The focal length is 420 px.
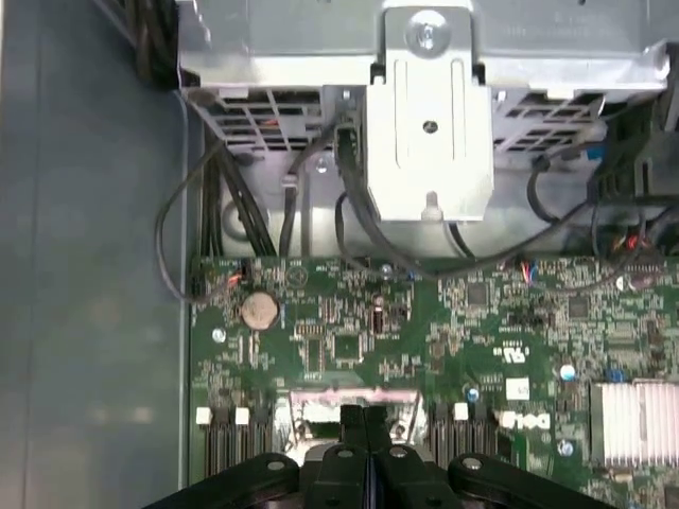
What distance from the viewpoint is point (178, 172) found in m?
0.23

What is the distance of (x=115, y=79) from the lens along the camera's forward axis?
0.16 meters

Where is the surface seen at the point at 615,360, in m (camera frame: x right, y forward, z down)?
(0.159, 0.237, 0.057)

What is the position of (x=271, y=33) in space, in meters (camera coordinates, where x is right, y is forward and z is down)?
(-0.026, 0.163, -0.088)

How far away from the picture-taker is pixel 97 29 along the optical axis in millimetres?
150

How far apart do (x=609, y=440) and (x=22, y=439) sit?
26.2 cm

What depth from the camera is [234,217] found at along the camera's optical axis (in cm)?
25.6

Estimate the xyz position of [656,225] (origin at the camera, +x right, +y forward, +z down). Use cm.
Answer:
(17.4, 22.7, -1.9)

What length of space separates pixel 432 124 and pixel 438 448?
0.565ft

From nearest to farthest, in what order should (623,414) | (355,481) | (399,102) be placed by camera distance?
(355,481)
(399,102)
(623,414)

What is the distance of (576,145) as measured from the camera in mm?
230

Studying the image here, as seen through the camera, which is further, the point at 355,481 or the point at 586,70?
the point at 586,70

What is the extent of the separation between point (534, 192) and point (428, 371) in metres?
0.12

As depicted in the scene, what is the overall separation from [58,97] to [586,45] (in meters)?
0.19

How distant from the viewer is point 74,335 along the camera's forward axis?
13.7cm

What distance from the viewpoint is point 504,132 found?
21.6 centimetres

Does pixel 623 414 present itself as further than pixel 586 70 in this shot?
Yes

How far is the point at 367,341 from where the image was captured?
0.780 ft

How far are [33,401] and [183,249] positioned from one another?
12.4cm

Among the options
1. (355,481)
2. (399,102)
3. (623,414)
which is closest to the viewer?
(355,481)

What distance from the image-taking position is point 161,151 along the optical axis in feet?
0.68

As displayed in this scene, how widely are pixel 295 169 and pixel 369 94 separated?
99 millimetres

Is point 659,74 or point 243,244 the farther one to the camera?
point 243,244
